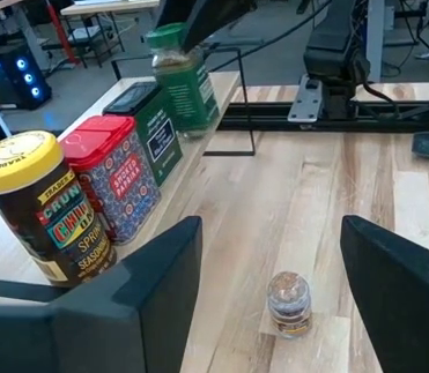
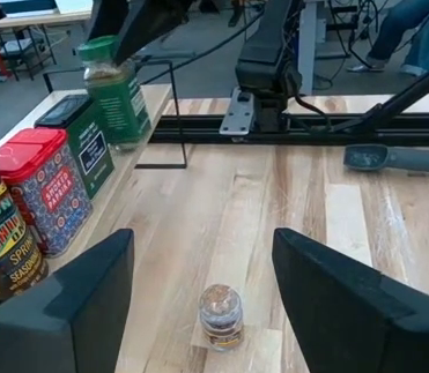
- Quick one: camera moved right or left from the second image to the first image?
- left
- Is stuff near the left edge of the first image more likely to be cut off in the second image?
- yes
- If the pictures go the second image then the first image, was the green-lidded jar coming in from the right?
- no
